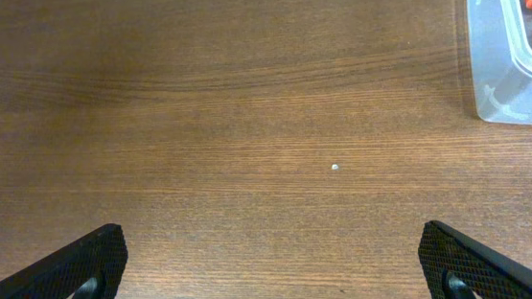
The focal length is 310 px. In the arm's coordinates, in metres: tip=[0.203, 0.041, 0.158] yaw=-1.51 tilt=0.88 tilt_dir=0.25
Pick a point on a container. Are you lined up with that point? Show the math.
Container: at (526, 85)
Spot straight below the gripper: (321, 253)
Error right in the picture ≈ 0.135 m
Error up in the picture ≈ 0.091 m
Picture right, in the arm's axes = (cos(yaw), sin(yaw)) = (cos(-1.51), sin(-1.51)) = (0.061, -0.998)
Picture up, in the arm's axes = (-sin(yaw), cos(yaw)) = (0.998, 0.061)
Move = error right × picture right + error up × picture up = 0.135 × (0.061, -0.998) + 0.091 × (0.998, 0.061) = (0.099, -0.129) m
New position = tip + move = (0.203, 0.041) + (0.099, -0.129) = (0.302, -0.088) m
Distance to move = √(0.099² + (-0.129)²) = 0.163 m
Lined up (within 0.02 m)? 0.163 ≥ 0.02, so no
